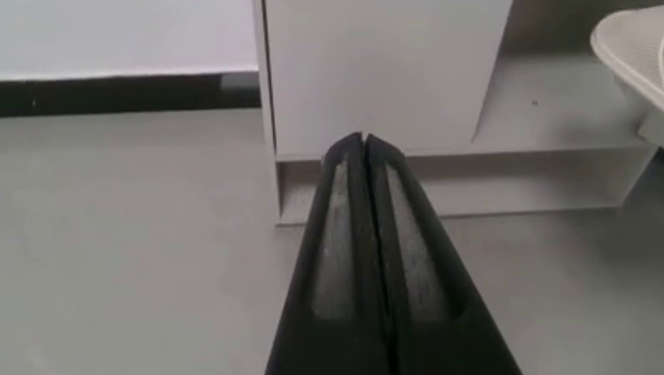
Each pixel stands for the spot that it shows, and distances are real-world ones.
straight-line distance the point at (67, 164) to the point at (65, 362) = 28.2 cm
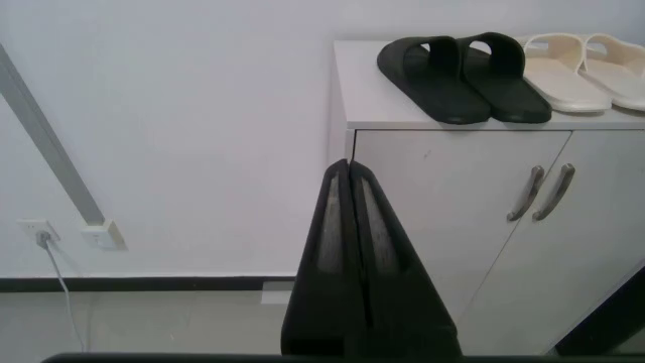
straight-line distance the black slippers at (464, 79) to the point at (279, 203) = 45.0 cm
